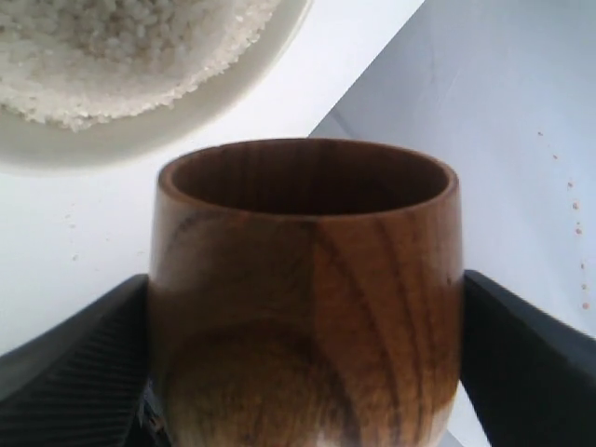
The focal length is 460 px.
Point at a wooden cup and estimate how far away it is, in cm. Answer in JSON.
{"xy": [304, 289], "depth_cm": 7.7}
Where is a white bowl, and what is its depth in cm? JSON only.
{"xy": [33, 146], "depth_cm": 14.3}
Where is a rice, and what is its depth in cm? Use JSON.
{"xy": [86, 62], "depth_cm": 13.8}
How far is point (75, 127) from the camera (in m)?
0.16
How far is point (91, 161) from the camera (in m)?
0.16
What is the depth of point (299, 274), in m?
0.08
